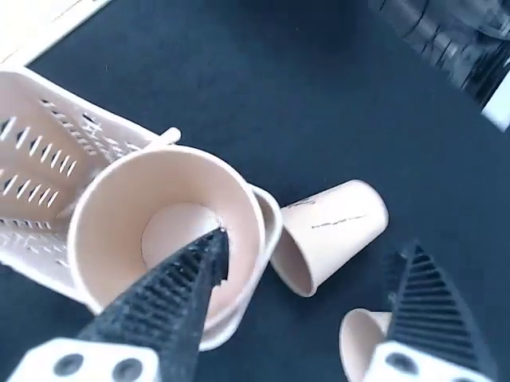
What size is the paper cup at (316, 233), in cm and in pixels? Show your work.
True size ≈ 10.6 cm
Edges: (276, 270), (369, 186)
Size in the image = sqrt((369 - 276)^2 + (270 - 186)^2) = 125 px
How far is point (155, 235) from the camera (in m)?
0.214
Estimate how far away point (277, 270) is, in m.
0.311
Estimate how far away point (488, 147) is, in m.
0.378
